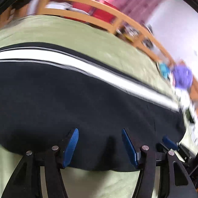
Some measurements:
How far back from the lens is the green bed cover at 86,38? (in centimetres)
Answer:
Approximately 42 cm.
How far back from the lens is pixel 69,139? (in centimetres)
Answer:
Approximately 9 cm.
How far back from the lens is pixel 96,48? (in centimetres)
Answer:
Approximately 39 cm.
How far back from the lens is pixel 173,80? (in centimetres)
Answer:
Approximately 83 cm.
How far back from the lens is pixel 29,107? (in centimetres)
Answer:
Approximately 12 cm.
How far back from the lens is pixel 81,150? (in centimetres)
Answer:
Approximately 12 cm.
